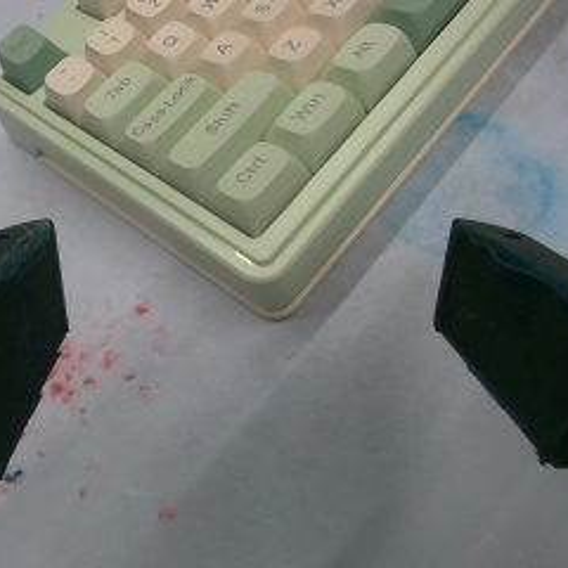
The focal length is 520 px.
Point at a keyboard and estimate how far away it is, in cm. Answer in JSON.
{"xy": [240, 117], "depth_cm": 13.7}
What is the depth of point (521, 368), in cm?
8.2
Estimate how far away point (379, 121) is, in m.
0.133
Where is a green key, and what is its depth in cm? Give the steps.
Position in the image: (31, 55)
Opposite edges: (6, 80), (43, 36)
Size in pixels = √((43 − 6)² + (80 − 36)²) = 57 px
Actual size ≈ 2.0 cm
Distance from the camera = focal length × actual size / size in pixels = 520 × 2.0 / 57 = 18.2 cm
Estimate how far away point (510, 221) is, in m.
0.133
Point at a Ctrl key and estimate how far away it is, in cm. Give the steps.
Position in the image: (263, 178)
Opposite edges: (228, 222), (286, 153)
Size in pixels = √((286 − 228)² + (222 − 153)²) = 90 px
Actual size ≈ 2.2 cm
Distance from the camera = focal length × actual size / size in pixels = 520 × 2.2 / 90 = 12.7 cm
